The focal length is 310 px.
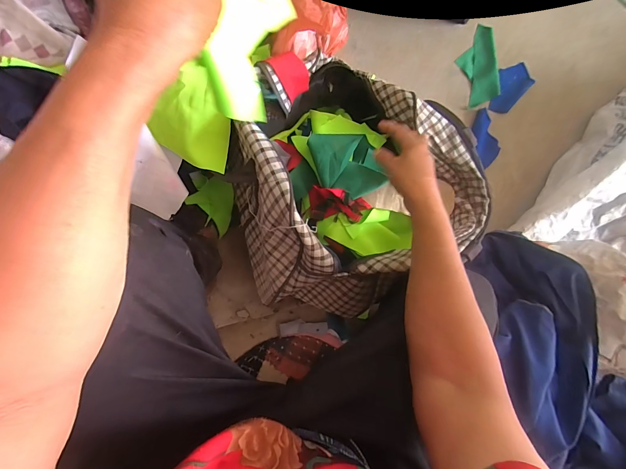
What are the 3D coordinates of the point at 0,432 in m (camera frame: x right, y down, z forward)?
(-0.148, 0.094, 0.147)

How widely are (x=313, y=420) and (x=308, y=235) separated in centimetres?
21.4

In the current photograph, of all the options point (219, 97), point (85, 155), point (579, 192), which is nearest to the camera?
point (85, 155)

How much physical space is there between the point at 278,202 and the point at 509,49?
2.401 ft

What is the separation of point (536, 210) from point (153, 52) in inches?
30.28

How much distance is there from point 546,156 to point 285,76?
646 mm

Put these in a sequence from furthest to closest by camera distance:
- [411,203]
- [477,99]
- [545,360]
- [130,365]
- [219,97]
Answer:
[477,99], [545,360], [411,203], [219,97], [130,365]

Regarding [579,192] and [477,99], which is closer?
[579,192]

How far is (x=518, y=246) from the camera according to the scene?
0.599 meters

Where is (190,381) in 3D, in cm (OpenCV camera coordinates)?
(-10.9, 13.1, 27.5)

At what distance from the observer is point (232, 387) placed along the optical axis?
12.20 inches

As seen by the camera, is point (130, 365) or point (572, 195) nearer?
point (130, 365)

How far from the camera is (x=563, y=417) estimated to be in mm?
469

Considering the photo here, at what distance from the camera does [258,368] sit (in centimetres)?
46.1

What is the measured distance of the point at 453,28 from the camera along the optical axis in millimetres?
727

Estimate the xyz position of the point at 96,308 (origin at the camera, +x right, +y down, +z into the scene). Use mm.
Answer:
(-126, 43, 181)

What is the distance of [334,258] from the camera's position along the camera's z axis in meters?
0.429

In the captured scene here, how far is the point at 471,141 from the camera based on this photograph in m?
0.507

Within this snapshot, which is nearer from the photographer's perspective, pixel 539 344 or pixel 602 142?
pixel 539 344

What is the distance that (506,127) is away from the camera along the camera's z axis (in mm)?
755

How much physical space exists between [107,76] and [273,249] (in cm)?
32.4

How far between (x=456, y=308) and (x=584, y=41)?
86.9 cm

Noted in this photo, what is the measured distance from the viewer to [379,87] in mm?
514
